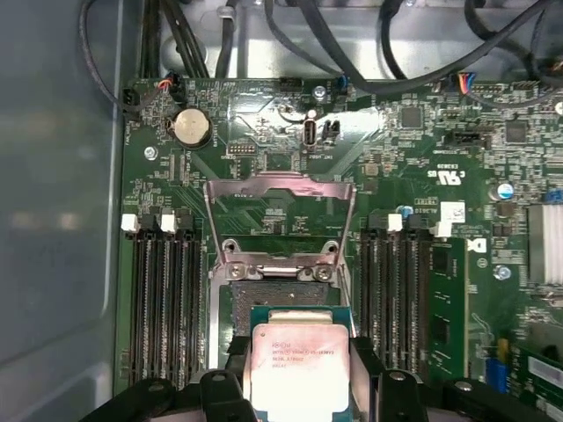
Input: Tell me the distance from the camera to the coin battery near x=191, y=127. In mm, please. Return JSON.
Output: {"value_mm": 191}
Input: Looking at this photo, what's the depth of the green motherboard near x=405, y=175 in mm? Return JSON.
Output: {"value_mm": 193}
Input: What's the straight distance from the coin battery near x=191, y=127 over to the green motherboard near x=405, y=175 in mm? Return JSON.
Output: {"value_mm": 121}
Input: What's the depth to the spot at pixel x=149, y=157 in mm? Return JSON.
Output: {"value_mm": 196}
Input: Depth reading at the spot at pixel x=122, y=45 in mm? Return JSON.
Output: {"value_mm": 197}
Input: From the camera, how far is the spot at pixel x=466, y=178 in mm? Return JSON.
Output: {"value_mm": 192}
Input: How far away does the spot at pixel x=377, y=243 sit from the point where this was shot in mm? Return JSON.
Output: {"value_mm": 187}
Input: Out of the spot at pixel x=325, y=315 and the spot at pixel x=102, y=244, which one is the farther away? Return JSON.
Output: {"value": "spot at pixel x=102, y=244"}
